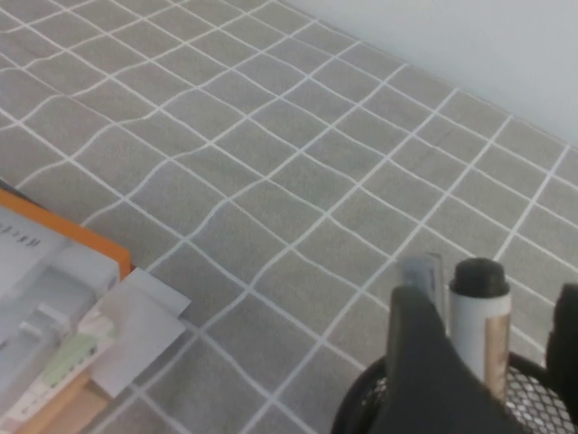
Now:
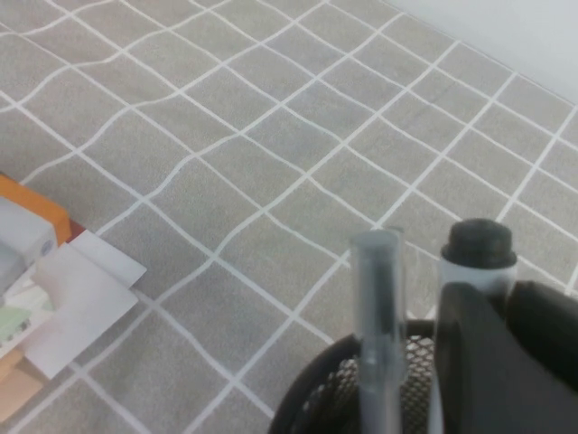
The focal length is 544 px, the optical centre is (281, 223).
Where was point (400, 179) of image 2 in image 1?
[410, 216]
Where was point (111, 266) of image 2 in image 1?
[160, 299]
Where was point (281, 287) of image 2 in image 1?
[309, 314]
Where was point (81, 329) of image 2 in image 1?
[139, 354]
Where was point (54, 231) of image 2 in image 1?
[119, 269]
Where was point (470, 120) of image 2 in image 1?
[471, 161]
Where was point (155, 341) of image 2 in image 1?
[202, 364]
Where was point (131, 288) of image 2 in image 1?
[179, 318]
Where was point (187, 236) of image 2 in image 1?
[224, 271]
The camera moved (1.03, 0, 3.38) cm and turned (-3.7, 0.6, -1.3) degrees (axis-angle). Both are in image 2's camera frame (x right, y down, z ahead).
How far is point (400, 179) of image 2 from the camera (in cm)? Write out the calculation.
Same point in image 1: (410, 216)
Lens distortion: small
Corrected for the turn = (410, 216) rotated by (3.7, -0.6, 1.3) degrees = (405, 184)
Parallax in x = 405 - 400 = 5 px, too small to triangulate
Depth ≈ 30.4 cm
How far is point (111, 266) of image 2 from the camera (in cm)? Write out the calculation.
Same point in image 1: (160, 299)
Lens distortion: small
Corrected for the turn = (160, 299) rotated by (3.7, -0.6, 1.3) degrees = (154, 261)
Parallax in x = 154 - 111 = 43 px
Pixels from centre = 154 - 281 = -127 px
Depth = (focal length × move right - pixels from centre × move ahead) / parallax = (544 × 1.03 - (-127) × 3.38) / 43 = (560.32 - (-429.26)) / 43 = 989.58 / 43 = 23.0 cm
